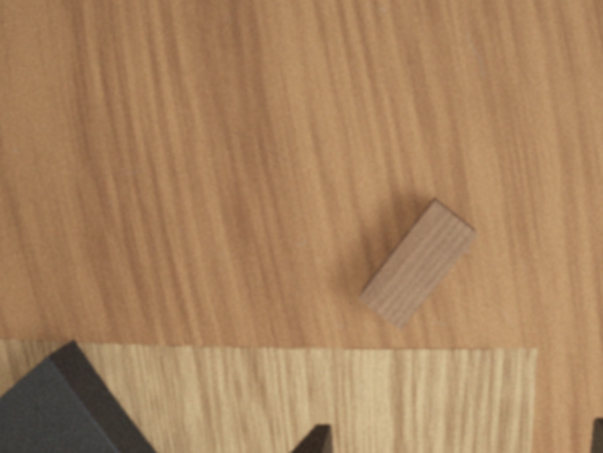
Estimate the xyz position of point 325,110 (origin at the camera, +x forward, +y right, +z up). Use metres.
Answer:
(0.267, 0.010, 0.051)

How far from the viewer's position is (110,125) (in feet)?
0.942

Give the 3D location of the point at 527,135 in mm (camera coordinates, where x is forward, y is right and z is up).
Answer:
(251, 97, 41)

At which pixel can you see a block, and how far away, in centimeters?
(417, 264), 24.9 centimeters

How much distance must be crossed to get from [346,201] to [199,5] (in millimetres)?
115

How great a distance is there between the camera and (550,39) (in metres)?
0.244

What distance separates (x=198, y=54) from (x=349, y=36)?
0.230ft

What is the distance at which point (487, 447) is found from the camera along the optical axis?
10.75 inches

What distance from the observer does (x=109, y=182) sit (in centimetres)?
29.1

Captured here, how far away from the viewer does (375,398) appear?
0.280 m

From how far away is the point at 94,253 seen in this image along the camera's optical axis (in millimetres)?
298

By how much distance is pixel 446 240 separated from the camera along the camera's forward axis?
0.245 metres

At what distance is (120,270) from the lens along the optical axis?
296mm
